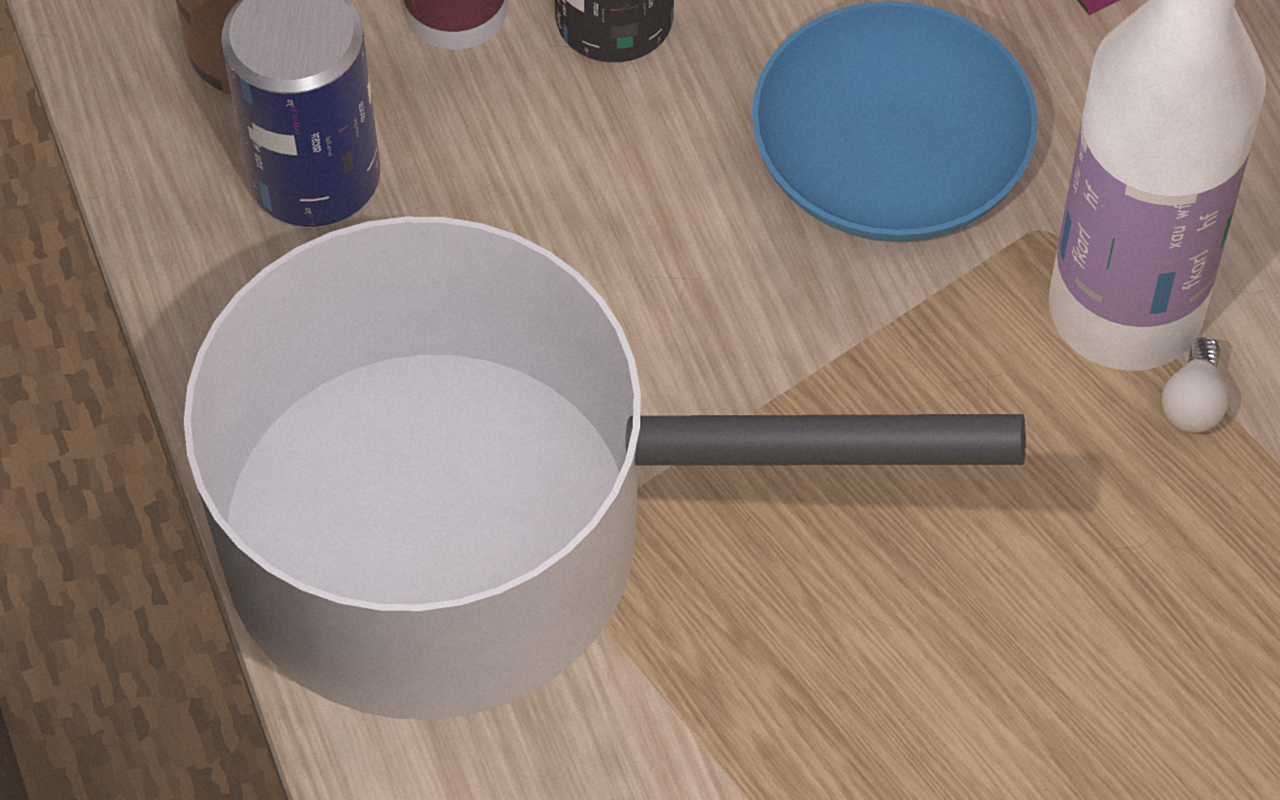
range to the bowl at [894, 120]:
1.66 metres
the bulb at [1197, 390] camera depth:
1.55 metres
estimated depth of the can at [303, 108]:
1.54 metres
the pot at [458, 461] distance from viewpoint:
1.56 metres
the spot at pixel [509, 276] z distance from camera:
1.52 metres
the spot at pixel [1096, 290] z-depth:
1.54 metres
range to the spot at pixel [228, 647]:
2.46 metres
